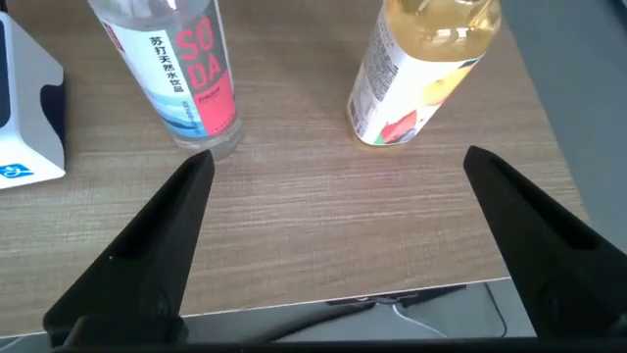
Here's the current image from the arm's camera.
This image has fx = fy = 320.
Prompt: what is distance of point x=471, y=36 to the camera
Measure in centimeters.
Response: 16.0

Prompt: Next, the distance between point x=200, y=21 and point x=24, y=222. Measure in centimeters.
Response: 20.1

Prompt: Point x=200, y=21 is how far from the camera (centimeters)?
Response: 14.4

Prompt: Is point x=116, y=280 at less than 14 cm from the camera? Write 1 for yes and 0 for no.
Response: 1

Prompt: distance camera point x=302, y=196
Measure in centimeters.
Response: 25.7

Prompt: how far point x=116, y=280 from point x=274, y=279
Measure in centimeters.
Response: 17.1

Prompt: Work out how far point x=471, y=36 is from point x=390, y=240. Measure in centimeters.
Response: 15.4

Prompt: distance from camera to point x=274, y=279 (centimeters)?
Response: 23.0

